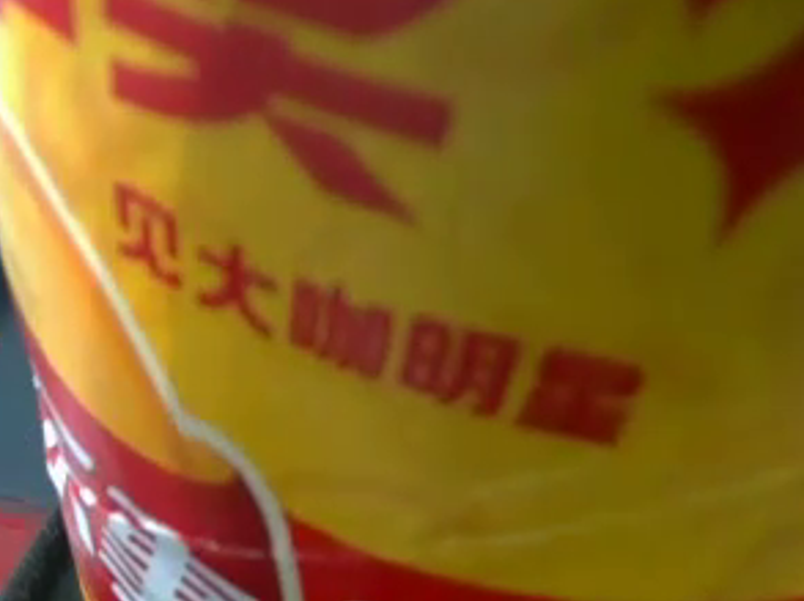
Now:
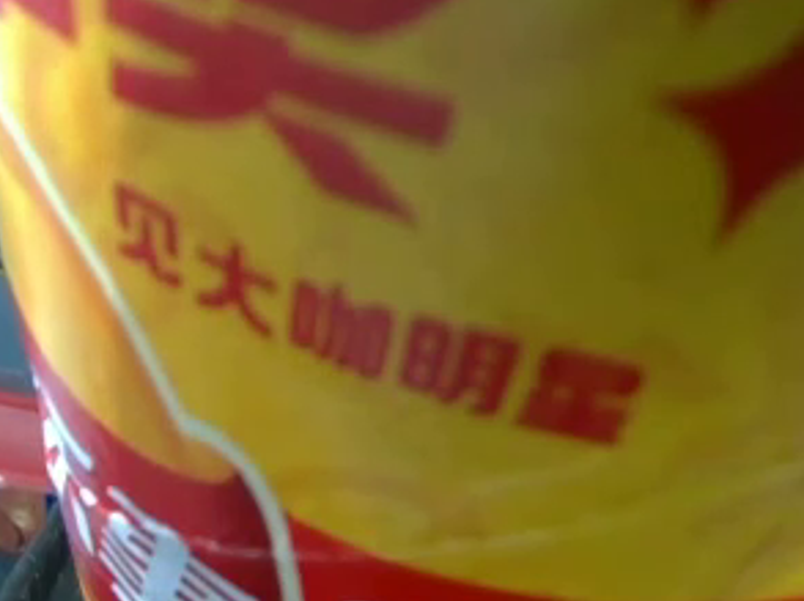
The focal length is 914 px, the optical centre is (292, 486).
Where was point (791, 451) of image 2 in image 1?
on the gripper
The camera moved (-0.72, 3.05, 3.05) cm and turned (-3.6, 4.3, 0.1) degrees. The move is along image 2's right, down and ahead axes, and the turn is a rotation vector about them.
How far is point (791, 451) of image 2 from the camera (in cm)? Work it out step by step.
Same point in image 1: it moves with the camera, so can't triangulate
Estimated depth: about 4.0 cm
